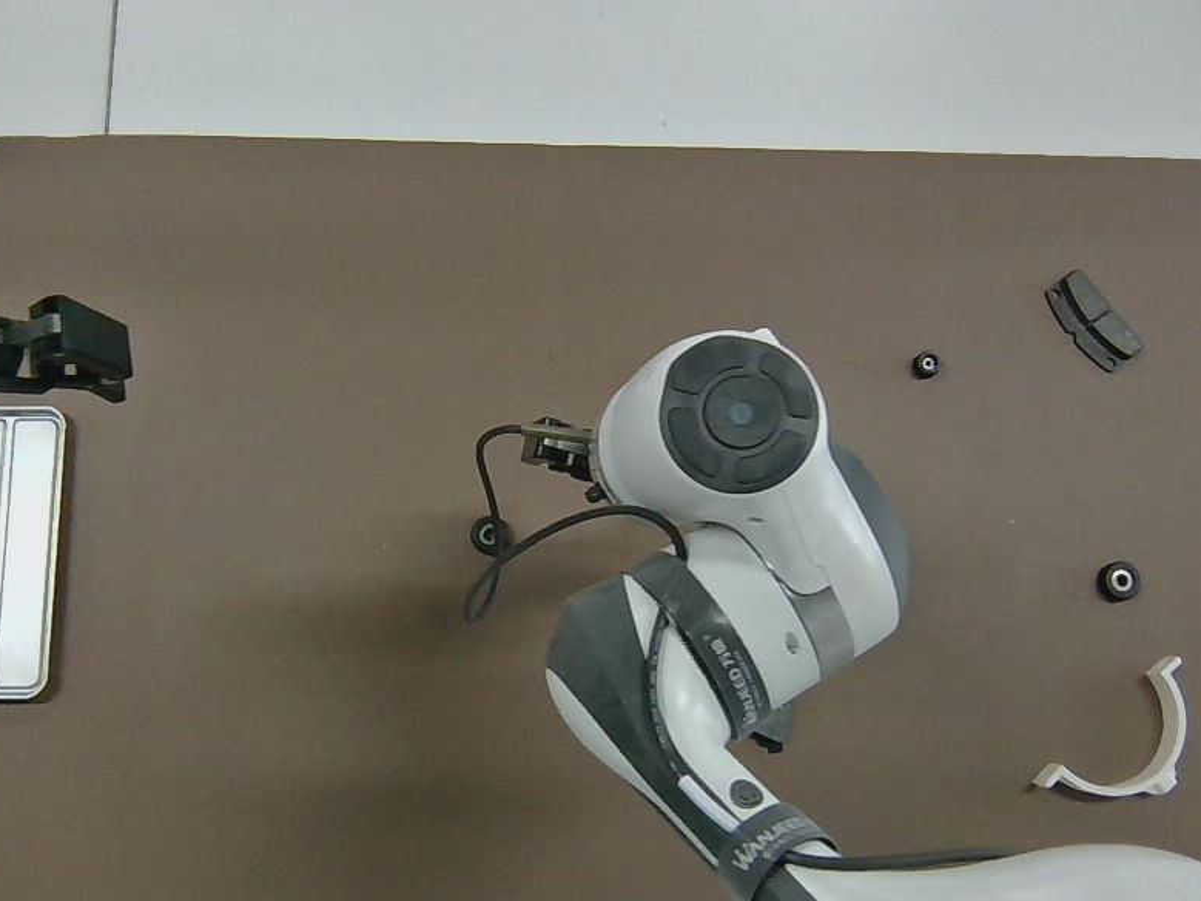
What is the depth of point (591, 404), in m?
0.894
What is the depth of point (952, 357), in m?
0.899
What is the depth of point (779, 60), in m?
0.948
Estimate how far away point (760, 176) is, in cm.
92.8
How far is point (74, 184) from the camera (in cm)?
92.4
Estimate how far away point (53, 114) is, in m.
0.933
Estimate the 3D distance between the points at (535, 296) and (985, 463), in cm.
40.8
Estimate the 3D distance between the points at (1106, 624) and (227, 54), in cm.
90.9
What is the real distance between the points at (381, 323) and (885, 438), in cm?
44.0
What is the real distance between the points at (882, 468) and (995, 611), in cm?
15.1
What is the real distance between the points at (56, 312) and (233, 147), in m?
0.495
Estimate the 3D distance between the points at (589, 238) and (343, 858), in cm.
56.2
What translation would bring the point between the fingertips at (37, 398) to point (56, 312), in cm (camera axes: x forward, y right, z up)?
-10.2, 5.8, 2.6
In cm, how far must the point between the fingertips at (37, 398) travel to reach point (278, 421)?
30.1
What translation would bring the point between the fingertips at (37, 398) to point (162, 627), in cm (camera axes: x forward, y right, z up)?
26.5, -2.5, -14.8
